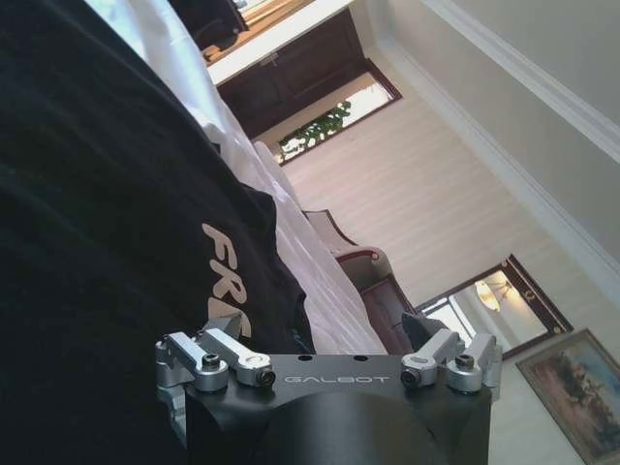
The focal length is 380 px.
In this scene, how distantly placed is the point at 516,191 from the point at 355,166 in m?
1.682

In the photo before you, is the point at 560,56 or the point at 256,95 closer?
the point at 560,56

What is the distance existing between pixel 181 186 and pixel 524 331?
3.402 metres

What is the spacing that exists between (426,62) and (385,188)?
1.609 metres

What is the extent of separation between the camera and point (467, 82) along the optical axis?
3756 millimetres

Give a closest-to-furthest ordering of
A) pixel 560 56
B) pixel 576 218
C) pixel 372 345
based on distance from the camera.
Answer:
pixel 372 345 < pixel 560 56 < pixel 576 218

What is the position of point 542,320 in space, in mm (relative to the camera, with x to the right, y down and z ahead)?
(1900, 683, 3034)

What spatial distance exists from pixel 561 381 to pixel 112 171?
351.5cm

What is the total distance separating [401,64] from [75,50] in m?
5.091

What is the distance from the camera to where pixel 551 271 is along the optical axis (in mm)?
3196

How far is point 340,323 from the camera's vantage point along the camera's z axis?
2.625ft

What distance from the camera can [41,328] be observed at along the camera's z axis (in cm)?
16.5

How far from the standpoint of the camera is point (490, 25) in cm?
317.6

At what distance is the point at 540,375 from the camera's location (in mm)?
2914

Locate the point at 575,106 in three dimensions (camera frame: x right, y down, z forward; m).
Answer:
(1.935, -0.929, 2.699)

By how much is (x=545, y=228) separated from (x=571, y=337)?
96.2 cm

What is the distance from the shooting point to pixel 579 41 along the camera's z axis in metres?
2.461

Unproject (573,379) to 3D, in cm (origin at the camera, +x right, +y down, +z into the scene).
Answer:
(201.6, 108.3, 283.2)

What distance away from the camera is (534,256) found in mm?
3297

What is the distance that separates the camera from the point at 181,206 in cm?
31.3

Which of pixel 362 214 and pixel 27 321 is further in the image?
pixel 362 214

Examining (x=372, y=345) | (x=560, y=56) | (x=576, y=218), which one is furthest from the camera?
(x=576, y=218)

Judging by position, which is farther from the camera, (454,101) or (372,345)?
(454,101)
